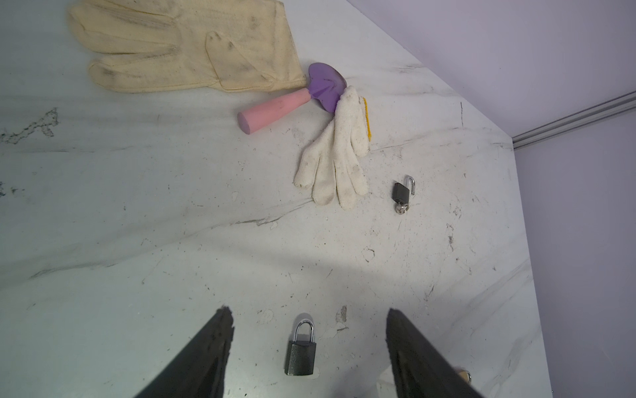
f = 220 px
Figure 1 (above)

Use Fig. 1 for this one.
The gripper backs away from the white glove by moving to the right.
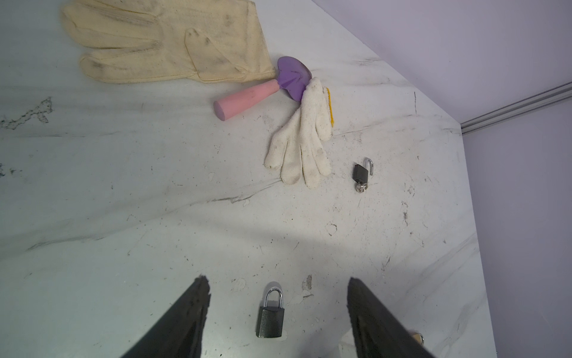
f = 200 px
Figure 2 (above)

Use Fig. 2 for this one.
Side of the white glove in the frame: left.
